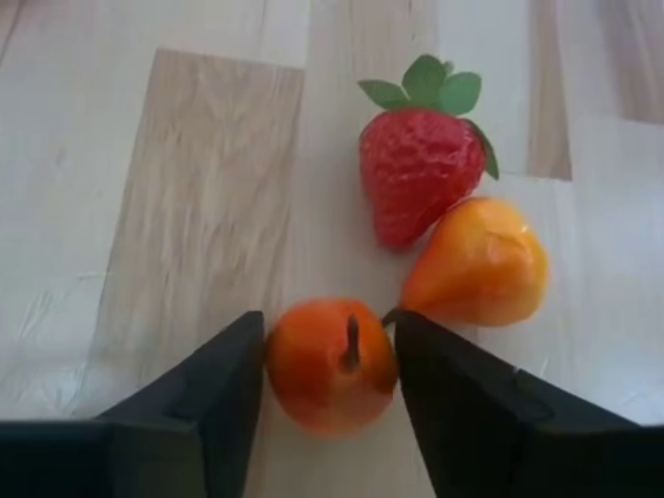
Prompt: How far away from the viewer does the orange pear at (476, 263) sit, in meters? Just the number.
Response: 0.100

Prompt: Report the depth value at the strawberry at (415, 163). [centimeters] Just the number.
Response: 10.8

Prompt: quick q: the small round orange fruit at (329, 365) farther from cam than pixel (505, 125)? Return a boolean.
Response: False

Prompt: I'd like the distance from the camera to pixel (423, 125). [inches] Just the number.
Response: 4.3

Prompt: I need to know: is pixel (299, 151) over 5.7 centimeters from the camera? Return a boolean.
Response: True

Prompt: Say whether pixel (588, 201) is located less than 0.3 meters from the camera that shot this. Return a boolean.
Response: True

